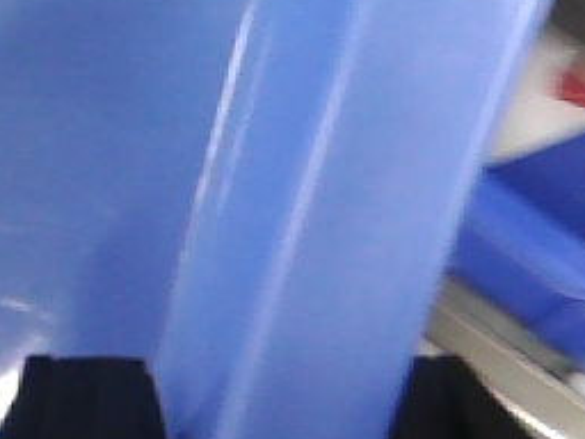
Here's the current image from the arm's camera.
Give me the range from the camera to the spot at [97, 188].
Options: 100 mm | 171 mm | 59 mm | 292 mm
171 mm
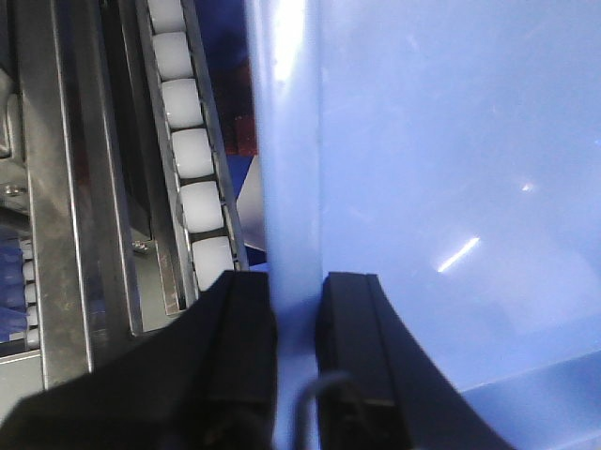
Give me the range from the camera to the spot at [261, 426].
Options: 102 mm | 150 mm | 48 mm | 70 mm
70 mm
